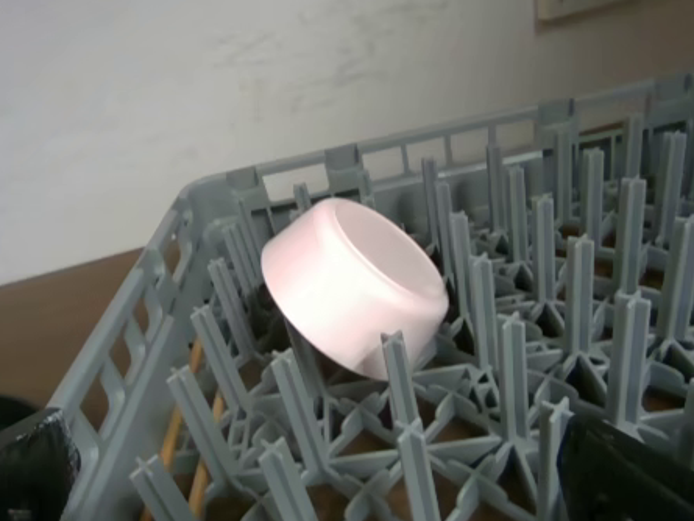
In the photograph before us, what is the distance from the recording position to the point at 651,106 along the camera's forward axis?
458 mm

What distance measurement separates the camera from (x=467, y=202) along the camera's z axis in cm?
47.8

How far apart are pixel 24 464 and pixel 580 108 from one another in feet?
1.59

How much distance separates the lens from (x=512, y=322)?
0.24 meters

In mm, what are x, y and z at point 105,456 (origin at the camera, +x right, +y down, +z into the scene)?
(-125, 101, 252)

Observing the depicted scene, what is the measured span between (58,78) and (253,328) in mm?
373

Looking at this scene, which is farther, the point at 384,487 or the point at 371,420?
the point at 371,420

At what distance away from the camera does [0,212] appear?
0.58 metres

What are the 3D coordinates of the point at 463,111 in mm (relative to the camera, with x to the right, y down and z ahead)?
(141, -181, 623)

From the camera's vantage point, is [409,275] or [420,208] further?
[420,208]

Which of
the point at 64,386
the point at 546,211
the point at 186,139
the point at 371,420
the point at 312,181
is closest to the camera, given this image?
the point at 64,386

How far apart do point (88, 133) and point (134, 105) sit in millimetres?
65

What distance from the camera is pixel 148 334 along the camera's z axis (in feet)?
1.08

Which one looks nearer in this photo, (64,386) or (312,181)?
(64,386)

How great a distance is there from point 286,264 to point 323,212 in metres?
0.04

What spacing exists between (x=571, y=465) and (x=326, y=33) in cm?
55.4

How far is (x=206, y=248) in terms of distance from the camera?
463 mm

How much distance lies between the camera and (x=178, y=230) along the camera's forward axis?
422mm

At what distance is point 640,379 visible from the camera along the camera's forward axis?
25.7 centimetres

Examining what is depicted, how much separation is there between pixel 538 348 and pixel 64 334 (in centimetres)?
43.3

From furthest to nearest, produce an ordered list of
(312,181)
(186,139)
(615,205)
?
(186,139) → (312,181) → (615,205)

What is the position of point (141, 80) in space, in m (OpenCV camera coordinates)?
(-0.230, -0.201, 0.544)

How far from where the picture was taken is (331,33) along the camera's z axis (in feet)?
1.84
